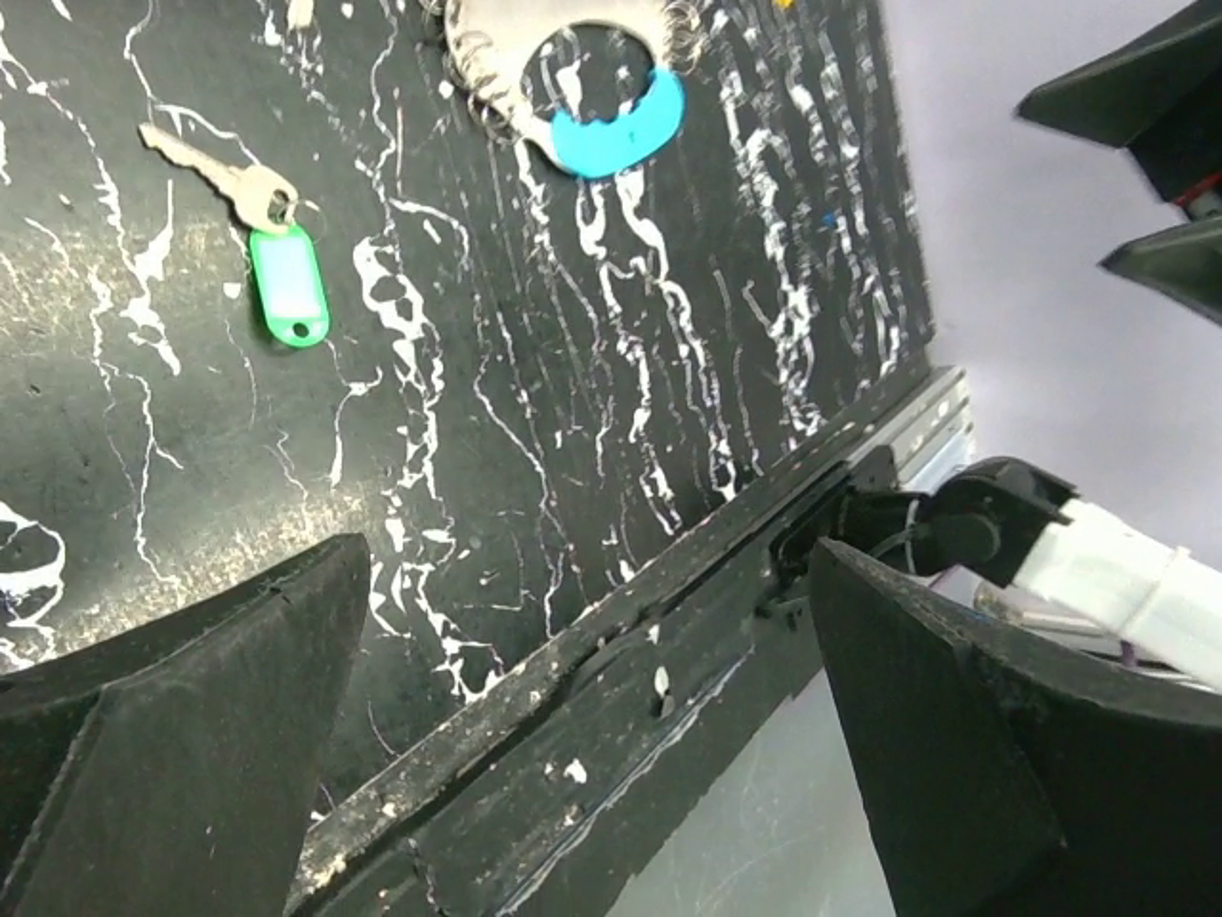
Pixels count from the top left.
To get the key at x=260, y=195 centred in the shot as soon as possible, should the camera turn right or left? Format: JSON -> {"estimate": "left"}
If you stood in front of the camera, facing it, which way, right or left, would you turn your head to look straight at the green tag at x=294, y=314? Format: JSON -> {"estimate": "right"}
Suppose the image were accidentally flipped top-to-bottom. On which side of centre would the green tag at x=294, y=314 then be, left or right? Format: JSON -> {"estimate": "left"}
